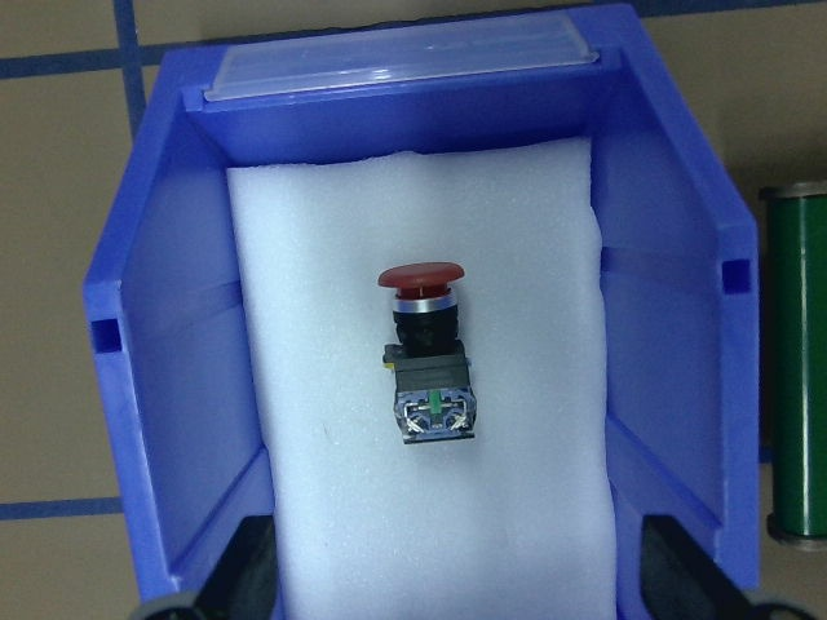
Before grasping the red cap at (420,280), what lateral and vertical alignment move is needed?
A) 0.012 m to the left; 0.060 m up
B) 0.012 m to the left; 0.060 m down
A
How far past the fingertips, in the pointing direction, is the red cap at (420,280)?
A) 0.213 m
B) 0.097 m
B
